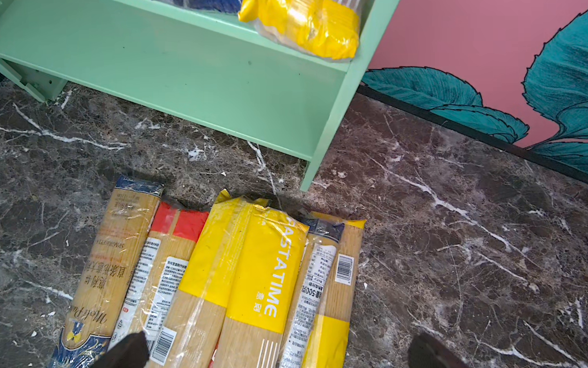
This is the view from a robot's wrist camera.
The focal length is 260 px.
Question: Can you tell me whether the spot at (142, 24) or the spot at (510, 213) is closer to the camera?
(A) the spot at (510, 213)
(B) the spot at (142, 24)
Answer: B

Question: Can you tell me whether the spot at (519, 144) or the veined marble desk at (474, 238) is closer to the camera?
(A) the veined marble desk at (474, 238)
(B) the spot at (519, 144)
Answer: A

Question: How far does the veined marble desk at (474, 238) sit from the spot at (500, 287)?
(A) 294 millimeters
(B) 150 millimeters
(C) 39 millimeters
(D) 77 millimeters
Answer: D

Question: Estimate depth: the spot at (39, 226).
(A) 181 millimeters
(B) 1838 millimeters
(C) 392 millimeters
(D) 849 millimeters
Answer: C

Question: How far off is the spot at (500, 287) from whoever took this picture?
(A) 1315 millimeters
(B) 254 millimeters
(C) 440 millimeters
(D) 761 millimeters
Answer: C

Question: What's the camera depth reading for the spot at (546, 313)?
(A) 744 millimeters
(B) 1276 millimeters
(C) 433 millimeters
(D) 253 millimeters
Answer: C

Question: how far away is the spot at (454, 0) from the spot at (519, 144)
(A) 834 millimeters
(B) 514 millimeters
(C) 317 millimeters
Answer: C

